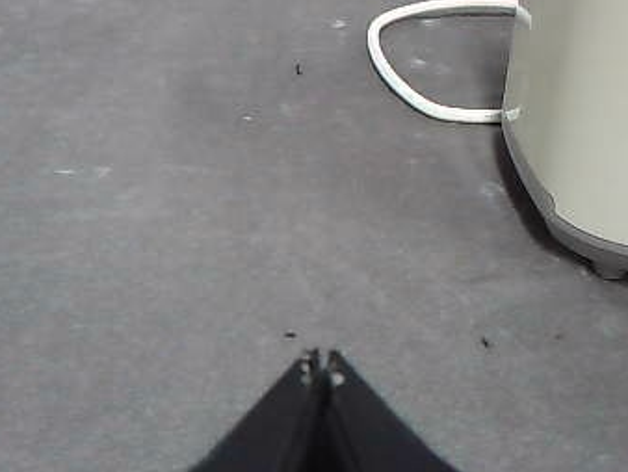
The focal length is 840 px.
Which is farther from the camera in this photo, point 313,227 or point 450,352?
point 313,227

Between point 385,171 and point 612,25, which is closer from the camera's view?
point 612,25

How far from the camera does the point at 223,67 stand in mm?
522

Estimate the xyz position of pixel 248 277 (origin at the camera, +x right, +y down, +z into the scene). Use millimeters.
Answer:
(-27, 17, 347)

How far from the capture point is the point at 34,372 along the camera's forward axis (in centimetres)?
30.3

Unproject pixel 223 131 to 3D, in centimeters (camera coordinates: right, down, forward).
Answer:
(-4.9, -5.7, 45.3)

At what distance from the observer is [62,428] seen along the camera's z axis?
0.924 ft

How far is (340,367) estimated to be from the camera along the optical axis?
0.127 m

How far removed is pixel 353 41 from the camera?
0.555m

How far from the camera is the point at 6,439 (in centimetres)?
27.8

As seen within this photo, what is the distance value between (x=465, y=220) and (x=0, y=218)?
210 mm

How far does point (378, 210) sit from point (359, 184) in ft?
0.079

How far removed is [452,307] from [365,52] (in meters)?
0.257

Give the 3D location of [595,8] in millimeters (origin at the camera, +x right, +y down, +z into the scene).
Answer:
(98, -79, 291)

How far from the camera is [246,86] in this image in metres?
0.498

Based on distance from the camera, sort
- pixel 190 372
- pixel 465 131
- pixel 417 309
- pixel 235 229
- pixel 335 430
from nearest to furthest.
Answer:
pixel 335 430 → pixel 190 372 → pixel 417 309 → pixel 235 229 → pixel 465 131

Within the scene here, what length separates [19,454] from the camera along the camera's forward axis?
27.3 centimetres

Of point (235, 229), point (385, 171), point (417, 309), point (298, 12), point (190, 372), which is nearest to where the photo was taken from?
point (190, 372)

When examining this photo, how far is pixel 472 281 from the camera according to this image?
1.127ft

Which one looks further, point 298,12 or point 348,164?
point 298,12

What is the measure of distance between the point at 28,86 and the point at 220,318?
250mm

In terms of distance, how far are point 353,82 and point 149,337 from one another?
241 mm

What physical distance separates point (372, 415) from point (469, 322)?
22.1 cm
